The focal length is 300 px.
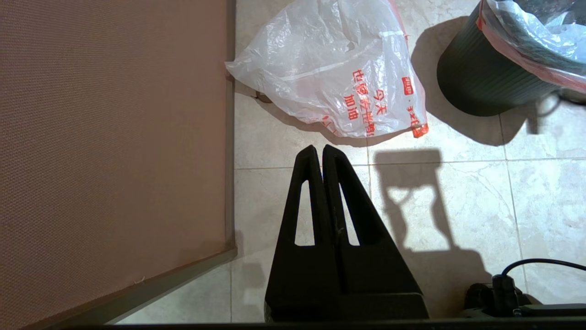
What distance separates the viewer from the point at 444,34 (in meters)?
0.726

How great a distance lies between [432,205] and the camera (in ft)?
2.128

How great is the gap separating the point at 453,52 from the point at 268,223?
52.4 cm

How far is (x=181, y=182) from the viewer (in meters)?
0.433

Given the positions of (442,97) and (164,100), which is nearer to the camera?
(164,100)

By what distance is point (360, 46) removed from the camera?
1.979 ft

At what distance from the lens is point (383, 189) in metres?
0.659

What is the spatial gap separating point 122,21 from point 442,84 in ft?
2.087

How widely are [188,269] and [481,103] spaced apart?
0.643 meters

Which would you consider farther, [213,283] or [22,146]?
[213,283]

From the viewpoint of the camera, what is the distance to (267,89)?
622 millimetres

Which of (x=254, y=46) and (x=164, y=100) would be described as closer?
(x=164, y=100)

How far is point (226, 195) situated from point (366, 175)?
307mm

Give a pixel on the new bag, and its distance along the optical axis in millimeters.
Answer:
[339,68], 606 millimeters

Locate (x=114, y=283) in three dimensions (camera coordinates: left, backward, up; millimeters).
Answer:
(178, -300, -114)

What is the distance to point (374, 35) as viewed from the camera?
0.588 m

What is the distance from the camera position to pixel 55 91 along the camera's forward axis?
0.792ft

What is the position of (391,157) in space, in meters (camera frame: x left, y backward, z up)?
(-0.224, -0.671, 0.027)
